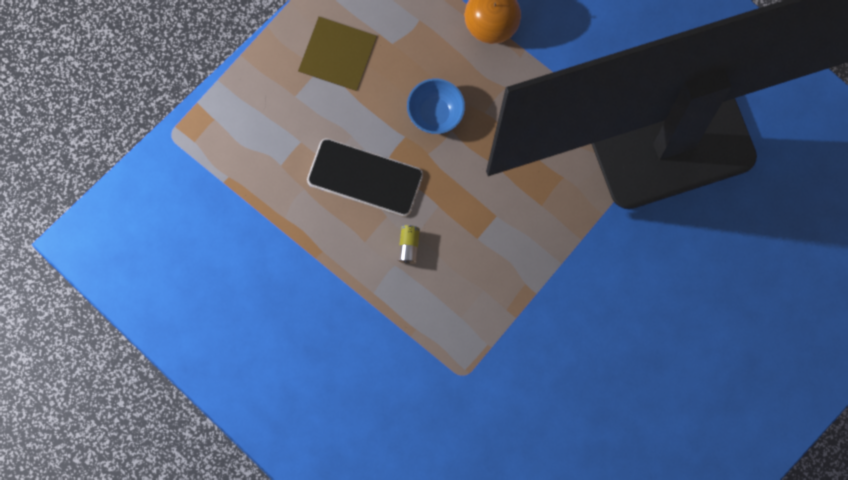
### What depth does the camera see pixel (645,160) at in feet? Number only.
8.8

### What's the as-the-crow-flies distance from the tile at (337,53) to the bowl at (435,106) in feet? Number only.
0.5

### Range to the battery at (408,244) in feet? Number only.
8.6

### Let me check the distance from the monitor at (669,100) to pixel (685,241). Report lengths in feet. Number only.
0.8

